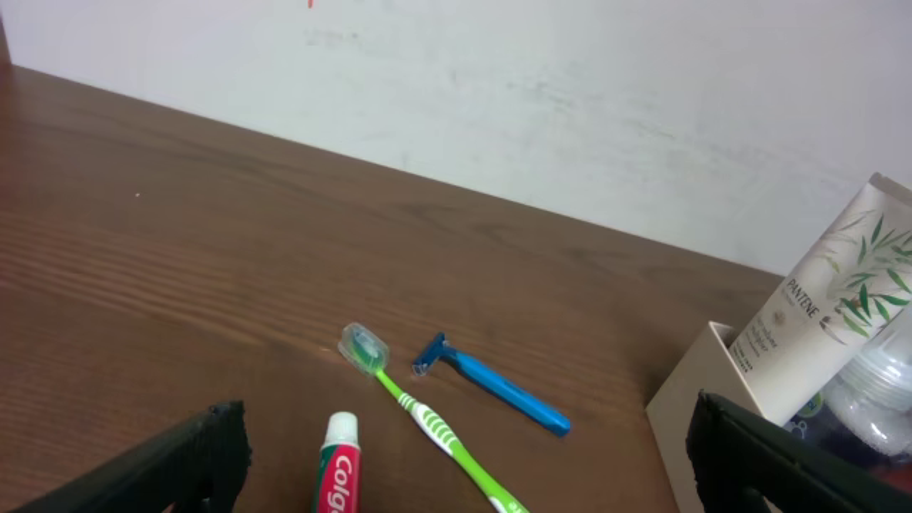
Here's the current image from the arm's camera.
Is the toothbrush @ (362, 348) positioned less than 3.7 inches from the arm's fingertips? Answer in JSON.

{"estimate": false}

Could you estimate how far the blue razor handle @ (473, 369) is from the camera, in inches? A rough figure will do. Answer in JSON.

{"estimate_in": 13}

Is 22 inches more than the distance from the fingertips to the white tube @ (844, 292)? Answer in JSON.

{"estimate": true}

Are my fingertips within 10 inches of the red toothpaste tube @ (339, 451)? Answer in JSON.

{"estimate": true}

